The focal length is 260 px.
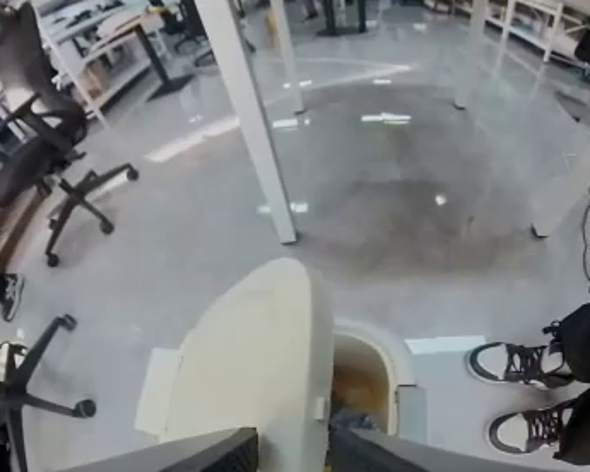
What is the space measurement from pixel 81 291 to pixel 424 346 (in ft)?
4.267

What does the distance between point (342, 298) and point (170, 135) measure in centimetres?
153.4

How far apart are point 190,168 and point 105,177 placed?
49.3 cm

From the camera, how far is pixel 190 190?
115.0cm

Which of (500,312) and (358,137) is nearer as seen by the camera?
(500,312)

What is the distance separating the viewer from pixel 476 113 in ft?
4.112

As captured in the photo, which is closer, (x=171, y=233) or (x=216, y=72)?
(x=171, y=233)

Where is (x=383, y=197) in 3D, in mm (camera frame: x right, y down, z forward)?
(314, -145, 921)

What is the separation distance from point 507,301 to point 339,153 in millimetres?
845

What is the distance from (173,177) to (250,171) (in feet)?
1.396

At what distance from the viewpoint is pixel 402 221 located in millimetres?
843

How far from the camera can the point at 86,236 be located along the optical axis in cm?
114.0

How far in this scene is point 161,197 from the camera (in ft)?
3.850

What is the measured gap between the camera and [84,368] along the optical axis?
2.224 ft

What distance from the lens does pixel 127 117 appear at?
2171 mm

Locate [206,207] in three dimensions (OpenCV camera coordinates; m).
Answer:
(-0.360, -0.123, 1.051)

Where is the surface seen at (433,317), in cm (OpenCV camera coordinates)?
(37.9, 20.6, 62.7)

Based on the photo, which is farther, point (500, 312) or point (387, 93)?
point (387, 93)

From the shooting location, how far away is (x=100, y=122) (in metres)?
2.389

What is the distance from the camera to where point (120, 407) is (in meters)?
0.577

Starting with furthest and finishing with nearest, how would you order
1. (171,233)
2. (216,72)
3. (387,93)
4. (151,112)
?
(216,72) → (151,112) → (387,93) → (171,233)

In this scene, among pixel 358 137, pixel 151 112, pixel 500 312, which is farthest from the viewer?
pixel 151 112

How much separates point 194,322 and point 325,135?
989 mm
